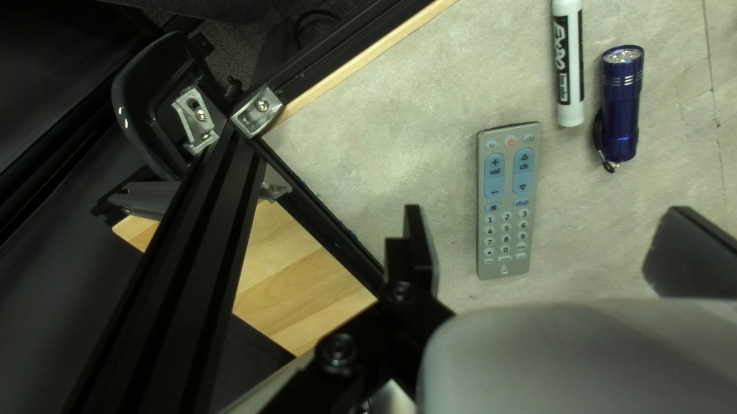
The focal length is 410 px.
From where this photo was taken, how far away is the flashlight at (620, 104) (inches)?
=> 11.6 in
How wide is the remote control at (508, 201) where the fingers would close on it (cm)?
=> 4.8 cm
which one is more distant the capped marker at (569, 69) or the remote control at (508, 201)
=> The remote control
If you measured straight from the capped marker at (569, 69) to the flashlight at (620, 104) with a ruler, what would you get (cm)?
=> 5.0 cm
